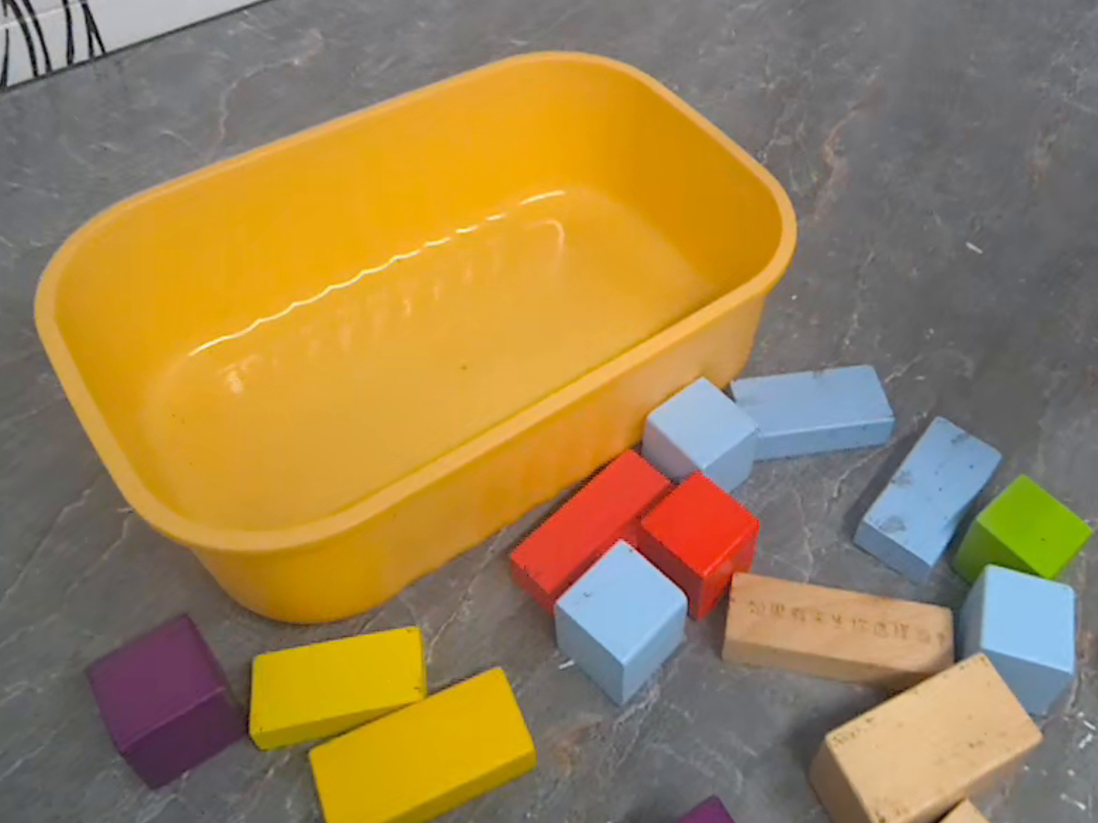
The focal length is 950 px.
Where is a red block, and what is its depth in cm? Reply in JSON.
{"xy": [599, 515], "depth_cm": 33.0}
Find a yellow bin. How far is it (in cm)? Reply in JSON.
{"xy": [364, 333], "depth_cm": 38.7}
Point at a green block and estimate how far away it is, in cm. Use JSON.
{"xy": [1022, 533], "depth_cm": 31.6}
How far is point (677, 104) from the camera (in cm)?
39.5
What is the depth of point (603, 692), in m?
0.306
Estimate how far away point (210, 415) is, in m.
0.358
